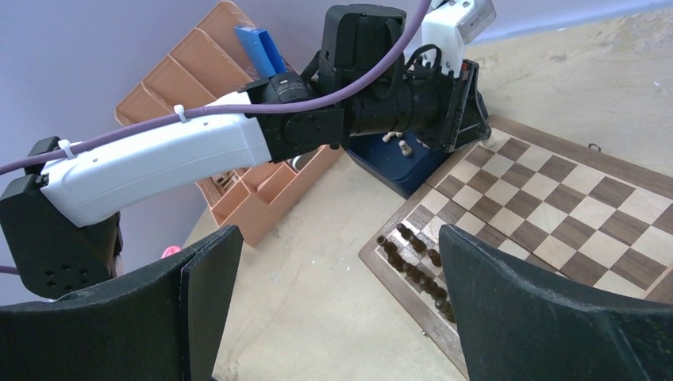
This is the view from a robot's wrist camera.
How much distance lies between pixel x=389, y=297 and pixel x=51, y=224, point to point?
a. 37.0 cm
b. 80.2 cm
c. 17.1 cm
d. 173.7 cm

a.

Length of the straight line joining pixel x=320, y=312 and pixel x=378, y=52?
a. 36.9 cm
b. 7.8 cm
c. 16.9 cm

a.

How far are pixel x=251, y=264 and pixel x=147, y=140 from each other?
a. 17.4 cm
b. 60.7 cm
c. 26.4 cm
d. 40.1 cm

d.

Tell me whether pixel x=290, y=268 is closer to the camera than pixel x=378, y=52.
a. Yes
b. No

b.

